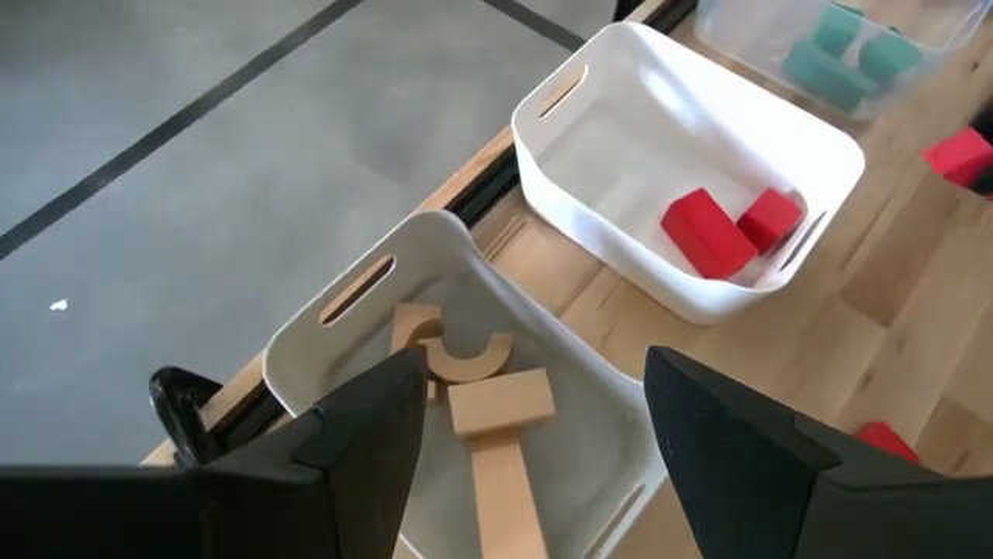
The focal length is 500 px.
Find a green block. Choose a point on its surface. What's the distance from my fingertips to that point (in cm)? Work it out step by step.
Where the fingertips would meet: at (546, 372), depth: about 11.0 cm
Green block: at (815, 70), depth: about 41.8 cm
Forward = object depth - fingertip depth = 41.8 - 11.0 = 30.8 cm
Right of the fingertips: about 25.5 cm
Down from the fingertips: about -19.9 cm
Distance = sqrt(forward^2 + right^2 + down^2) = sqrt(30.8^2 + 25.5^2 + (-19.9)^2) = 44.7 cm
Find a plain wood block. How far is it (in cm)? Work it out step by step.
Position in the image: (501, 402)
Edges: (452, 413), (551, 393)
Size in pixels = sqrt((551 - 452)^2 + (413 - 393)^2) = 101 px
True size: about 6.1 cm
Distance = focal length * true size / size in pixels = 500 * 6.1 / 101 = 30.2 cm
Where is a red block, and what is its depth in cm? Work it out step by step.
Position in the image: (716, 246)
Edges: (676, 200), (736, 271)
Size in pixels = sqrt((736 - 676)^2 + (271 - 200)^2) = 93 px
True size: about 6.5 cm
Distance = focal length * true size / size in pixels = 500 * 6.5 / 93 = 34.9 cm
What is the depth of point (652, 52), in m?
0.371
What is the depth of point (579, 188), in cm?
39.8
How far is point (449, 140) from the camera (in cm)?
154.8
